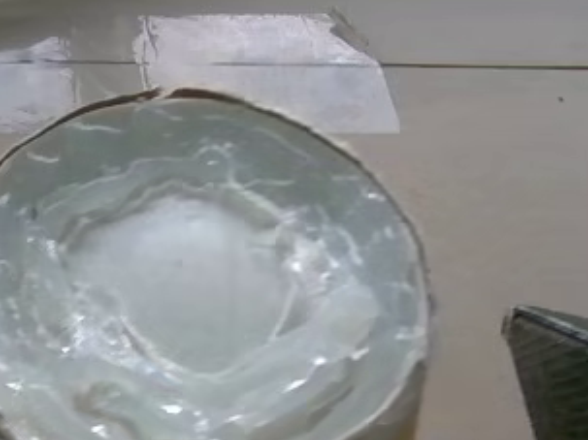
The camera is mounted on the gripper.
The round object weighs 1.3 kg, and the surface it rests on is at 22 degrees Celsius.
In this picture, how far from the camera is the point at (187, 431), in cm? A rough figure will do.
7 cm.
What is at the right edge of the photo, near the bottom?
It is a dark object with a ridged surface, probably part of the gripper.
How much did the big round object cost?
The photo can't show that.
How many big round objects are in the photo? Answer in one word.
One
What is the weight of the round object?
The round object weighs 1.3 kg.
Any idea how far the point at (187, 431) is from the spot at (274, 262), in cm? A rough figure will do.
2 cm.
